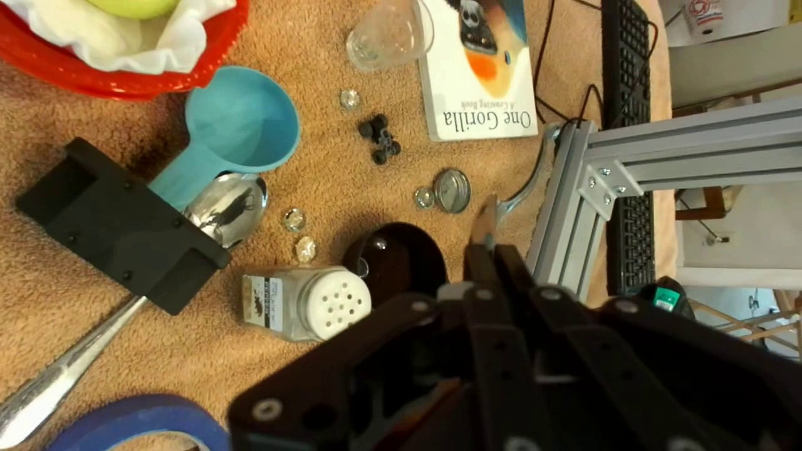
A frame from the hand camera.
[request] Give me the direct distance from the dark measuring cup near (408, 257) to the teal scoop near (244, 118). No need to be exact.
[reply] 0.18 m
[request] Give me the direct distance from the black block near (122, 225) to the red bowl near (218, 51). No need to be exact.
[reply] 0.11 m
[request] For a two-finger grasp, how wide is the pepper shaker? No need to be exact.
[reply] 0.04 m
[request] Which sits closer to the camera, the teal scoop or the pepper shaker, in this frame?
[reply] the pepper shaker
